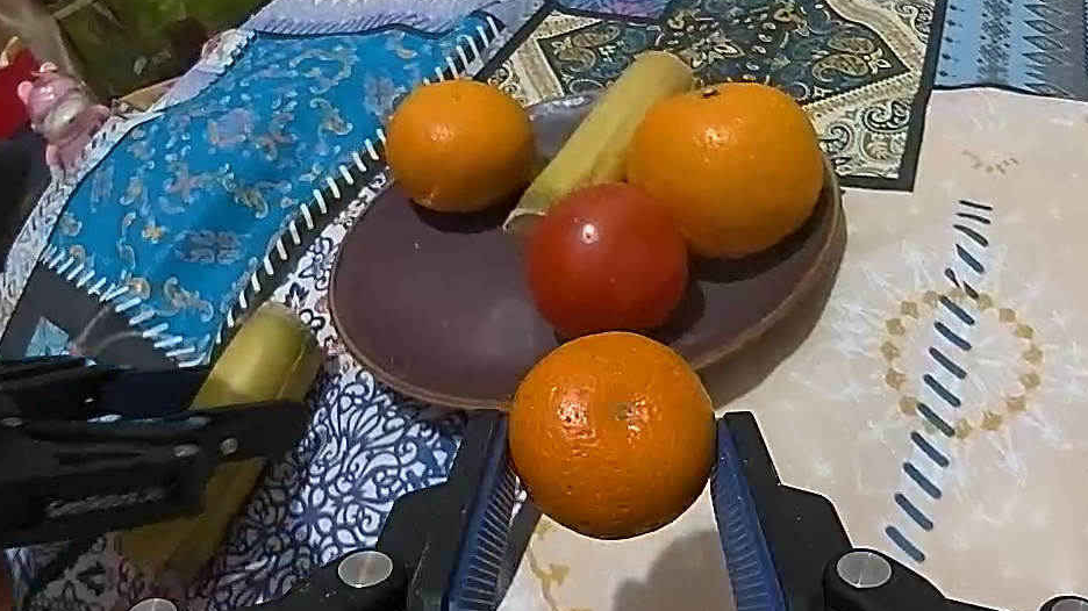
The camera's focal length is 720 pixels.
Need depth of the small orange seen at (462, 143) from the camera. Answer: 278 millimeters
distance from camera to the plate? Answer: 270 millimeters
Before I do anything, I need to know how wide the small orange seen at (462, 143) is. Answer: 62 millimeters
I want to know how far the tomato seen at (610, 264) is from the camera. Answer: 203 millimeters
